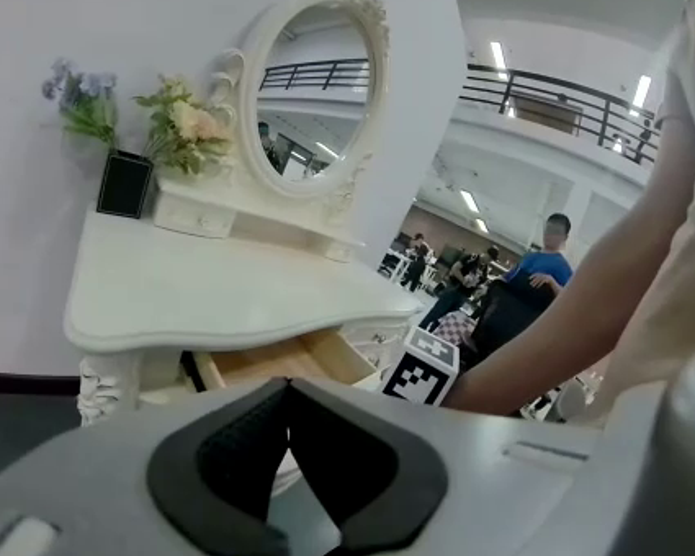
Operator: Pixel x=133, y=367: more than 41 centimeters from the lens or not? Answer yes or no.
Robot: No.
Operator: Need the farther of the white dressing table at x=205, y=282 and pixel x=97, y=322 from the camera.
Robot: The white dressing table at x=205, y=282, I'd say.
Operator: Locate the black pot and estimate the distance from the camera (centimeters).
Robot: x=125, y=185, 32 centimeters
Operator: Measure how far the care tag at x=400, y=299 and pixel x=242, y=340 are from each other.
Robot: I can't see the care tag here.
